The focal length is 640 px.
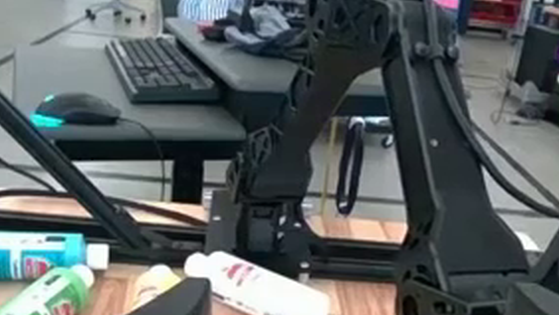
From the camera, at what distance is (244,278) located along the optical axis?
0.662 meters

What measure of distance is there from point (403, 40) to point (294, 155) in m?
0.284

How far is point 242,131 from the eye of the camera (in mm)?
1071

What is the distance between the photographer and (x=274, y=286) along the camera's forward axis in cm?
65.2

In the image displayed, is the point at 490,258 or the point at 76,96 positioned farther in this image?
the point at 76,96

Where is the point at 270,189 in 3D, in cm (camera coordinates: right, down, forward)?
(-1.0, 3.6, 72.5)

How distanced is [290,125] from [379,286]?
24.2cm

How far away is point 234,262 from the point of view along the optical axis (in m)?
0.680

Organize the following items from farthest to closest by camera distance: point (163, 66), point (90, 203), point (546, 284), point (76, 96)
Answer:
point (163, 66)
point (76, 96)
point (90, 203)
point (546, 284)

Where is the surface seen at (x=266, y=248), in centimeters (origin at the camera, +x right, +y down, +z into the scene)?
(-1.5, 10.7, 75.0)

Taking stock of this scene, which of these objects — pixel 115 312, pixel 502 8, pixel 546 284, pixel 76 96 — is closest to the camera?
pixel 546 284

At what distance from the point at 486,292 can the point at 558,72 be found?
5166 mm

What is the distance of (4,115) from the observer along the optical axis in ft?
2.235

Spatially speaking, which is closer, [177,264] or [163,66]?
[177,264]

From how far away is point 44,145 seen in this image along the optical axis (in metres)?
0.698

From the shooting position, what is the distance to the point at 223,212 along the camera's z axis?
2.778 feet

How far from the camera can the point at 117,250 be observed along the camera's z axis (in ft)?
2.438

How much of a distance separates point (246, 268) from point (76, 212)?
27.2 cm

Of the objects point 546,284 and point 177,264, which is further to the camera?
point 177,264

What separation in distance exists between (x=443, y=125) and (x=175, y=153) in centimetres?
67.6

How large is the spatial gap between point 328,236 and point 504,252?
1.512ft

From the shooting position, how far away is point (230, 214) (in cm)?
83.7

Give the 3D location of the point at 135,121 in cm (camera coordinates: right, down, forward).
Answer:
(-22.7, -5.5, 103.6)
